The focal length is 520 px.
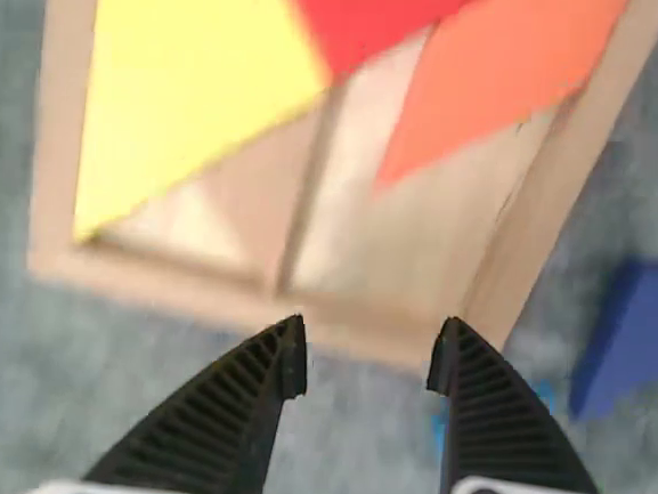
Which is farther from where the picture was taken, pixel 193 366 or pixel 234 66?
pixel 193 366

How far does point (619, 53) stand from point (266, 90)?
0.265 feet

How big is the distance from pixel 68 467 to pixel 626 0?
0.661 feet

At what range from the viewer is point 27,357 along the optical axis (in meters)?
0.155

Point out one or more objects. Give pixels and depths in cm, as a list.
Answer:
- red triangle [388,9]: 11.4 cm

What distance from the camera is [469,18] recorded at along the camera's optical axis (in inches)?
4.60

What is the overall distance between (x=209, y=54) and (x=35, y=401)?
117 mm

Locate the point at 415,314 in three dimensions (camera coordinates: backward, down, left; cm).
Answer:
(-14.5, 1.9, -2.4)

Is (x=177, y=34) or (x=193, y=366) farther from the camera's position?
(x=193, y=366)

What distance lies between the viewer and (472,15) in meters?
0.117

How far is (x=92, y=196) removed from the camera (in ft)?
0.438

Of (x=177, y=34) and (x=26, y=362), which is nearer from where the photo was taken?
(x=177, y=34)

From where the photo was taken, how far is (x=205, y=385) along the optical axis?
3.84 inches

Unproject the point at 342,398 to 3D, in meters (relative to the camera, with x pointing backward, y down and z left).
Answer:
(-0.158, 0.046, -0.004)

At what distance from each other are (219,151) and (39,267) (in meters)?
0.060

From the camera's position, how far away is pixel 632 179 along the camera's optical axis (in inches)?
5.19

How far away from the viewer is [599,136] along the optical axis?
0.123m

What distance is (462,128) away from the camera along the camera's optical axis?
0.126 metres
